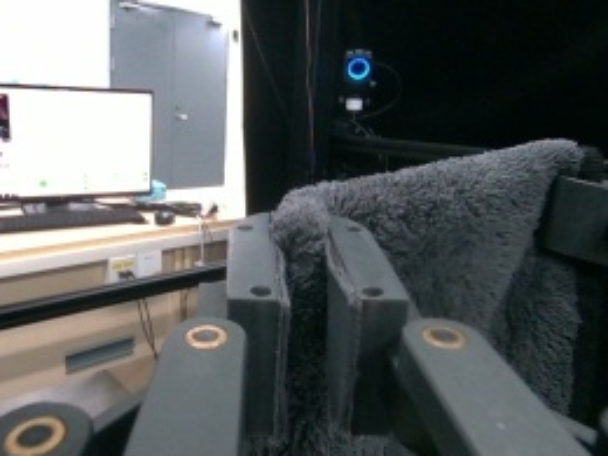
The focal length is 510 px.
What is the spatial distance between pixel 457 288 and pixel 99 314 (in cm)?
140.2

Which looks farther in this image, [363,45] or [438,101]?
[363,45]

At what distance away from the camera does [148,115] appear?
1.688m

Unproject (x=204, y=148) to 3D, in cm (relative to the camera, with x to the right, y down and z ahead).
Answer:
(-105.2, -83.4, 525.4)

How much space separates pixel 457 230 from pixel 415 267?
2.2cm

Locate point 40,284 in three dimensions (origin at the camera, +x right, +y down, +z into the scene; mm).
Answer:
(-665, 142, 1212)

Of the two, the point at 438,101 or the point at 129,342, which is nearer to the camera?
the point at 438,101

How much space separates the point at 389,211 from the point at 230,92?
17.892 feet

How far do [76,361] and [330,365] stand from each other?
1485 mm

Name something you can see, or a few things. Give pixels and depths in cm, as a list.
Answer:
- towel (450, 253): 16.0 cm

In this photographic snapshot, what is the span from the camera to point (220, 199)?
190.3 cm

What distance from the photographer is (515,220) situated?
0.567ft

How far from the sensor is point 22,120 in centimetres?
142.6

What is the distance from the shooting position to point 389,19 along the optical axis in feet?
4.272

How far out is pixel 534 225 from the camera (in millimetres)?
177

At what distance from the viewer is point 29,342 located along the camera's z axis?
1268 mm

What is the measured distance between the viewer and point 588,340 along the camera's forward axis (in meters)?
0.186

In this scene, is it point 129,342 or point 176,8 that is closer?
point 129,342
